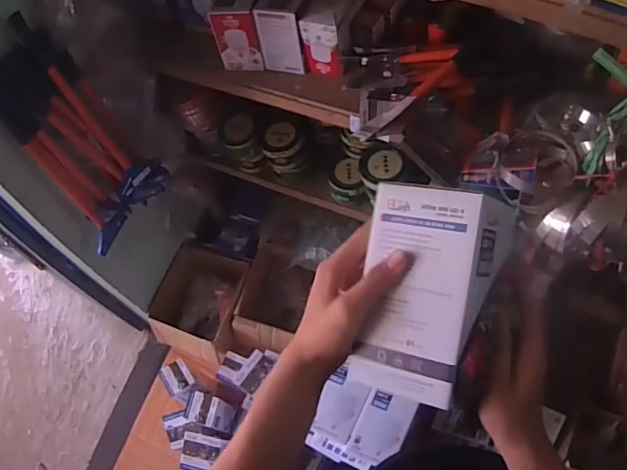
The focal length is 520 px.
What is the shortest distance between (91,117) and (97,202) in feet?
0.635

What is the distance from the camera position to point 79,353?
1.789 meters

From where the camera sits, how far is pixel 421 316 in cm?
42.6

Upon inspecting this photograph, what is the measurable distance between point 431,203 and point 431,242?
35 mm

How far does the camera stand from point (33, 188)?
939mm

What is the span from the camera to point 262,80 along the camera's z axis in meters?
0.961

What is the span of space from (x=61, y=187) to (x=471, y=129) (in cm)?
80.1

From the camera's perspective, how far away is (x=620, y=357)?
1.292 m

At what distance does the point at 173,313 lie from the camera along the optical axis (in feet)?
5.508

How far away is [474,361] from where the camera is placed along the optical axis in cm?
40.6

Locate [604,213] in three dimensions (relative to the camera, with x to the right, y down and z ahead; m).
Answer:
(0.374, -0.022, 0.593)

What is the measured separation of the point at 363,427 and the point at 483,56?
0.756m

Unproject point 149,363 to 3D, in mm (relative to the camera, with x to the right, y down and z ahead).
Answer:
(-583, 453, 1721)

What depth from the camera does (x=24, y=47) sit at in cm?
77.5

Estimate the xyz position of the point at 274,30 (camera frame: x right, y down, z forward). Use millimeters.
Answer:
(-77, -352, 855)

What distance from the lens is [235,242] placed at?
1.574 meters
